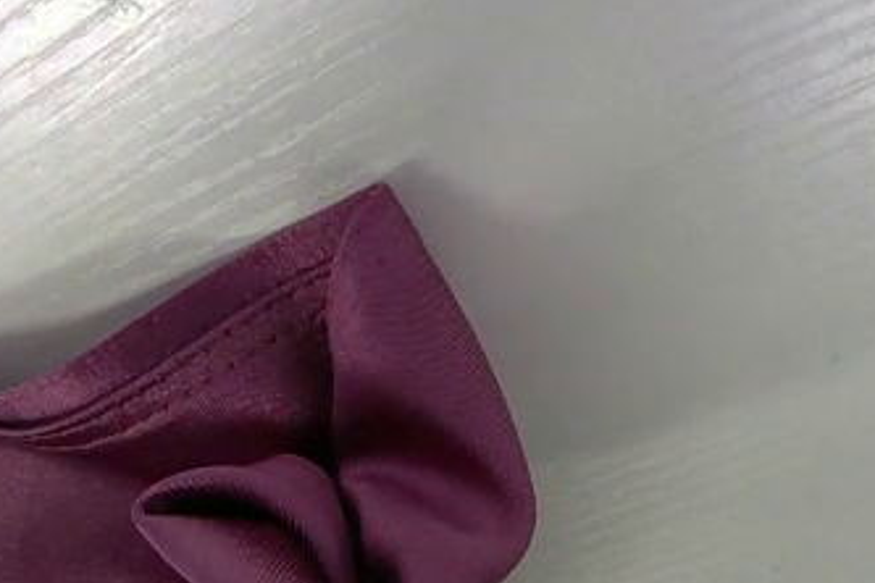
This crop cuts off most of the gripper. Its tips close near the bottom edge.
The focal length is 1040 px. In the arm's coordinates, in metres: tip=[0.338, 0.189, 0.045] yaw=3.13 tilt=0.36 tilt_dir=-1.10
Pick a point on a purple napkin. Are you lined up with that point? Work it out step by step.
Purple napkin: at (287, 455)
Spot straight below the gripper: (392, 487)
Error right in the image: about -0.014 m
Error up in the image: about 0.011 m
Image right, in the arm's axes = (cos(yaw), sin(yaw)) = (cos(3.13), sin(3.13)) = (-1.000, 0.012)
Image up, in the arm's axes = (-sin(yaw), cos(yaw)) = (-0.012, -1.000)
Move = error right * image right + error up * image up = -0.014 * (-1.000, 0.012) + 0.011 * (-0.012, -1.000) = (0.014, -0.011) m
Target = tip + move = (0.338, 0.189) + (0.014, -0.011) = (0.352, 0.178) m
Length of the move = sqrt(0.014^2 + (-0.011)^2) = 0.018 m
Lined up (within 0.02 m)? 0.018 < 0.02, so yes
